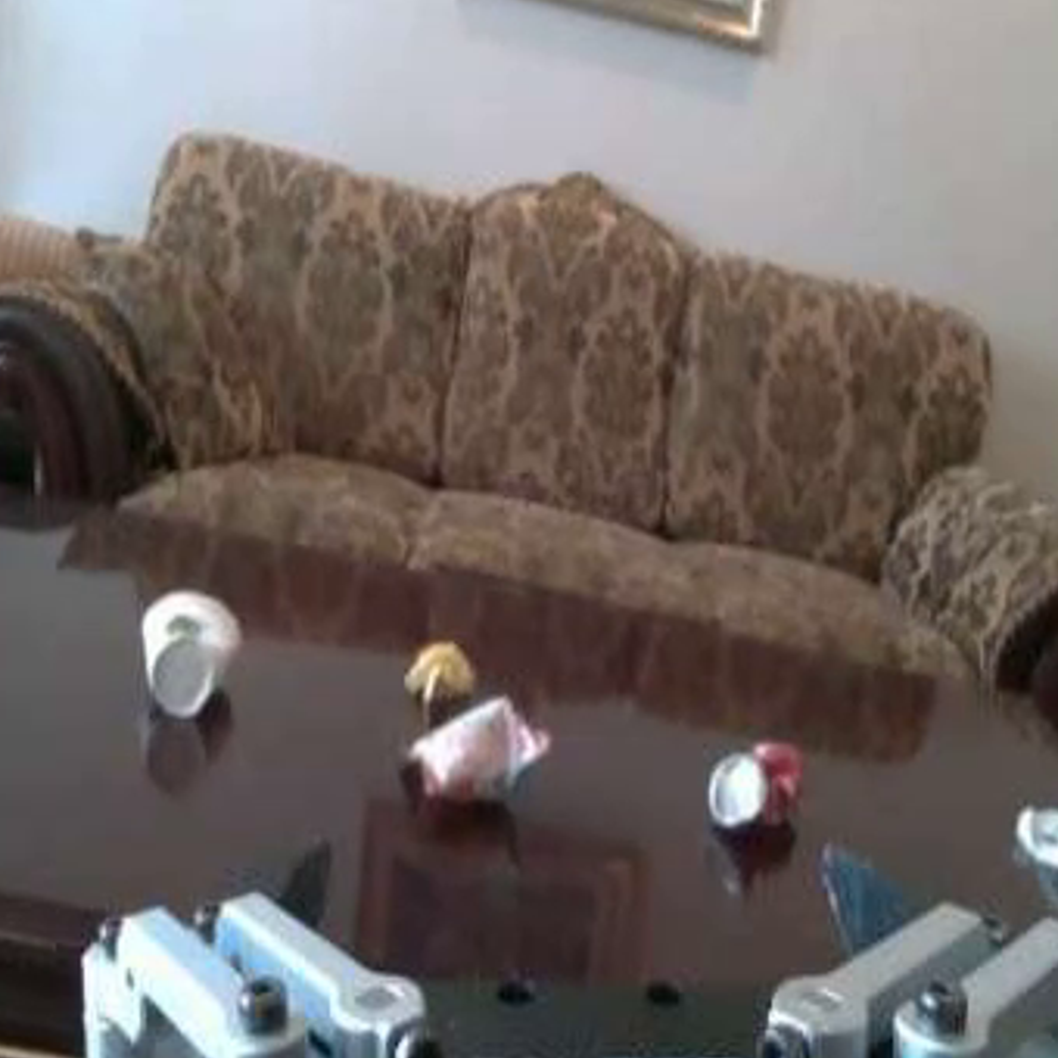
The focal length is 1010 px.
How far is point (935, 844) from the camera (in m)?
0.973
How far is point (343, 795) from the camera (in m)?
0.836
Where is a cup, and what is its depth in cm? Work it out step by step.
Pixel: (188, 630)
Opposite edges: (141, 631), (224, 673)
Size in the image = sqrt((224 - 141)^2 + (673 - 631)^2) = 93 px
Actual size ≈ 7.8 cm
Depth = focal length * actual size / size in the image = 1010 * 7.8 / 93 = 84.7 cm
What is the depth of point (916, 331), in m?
2.455
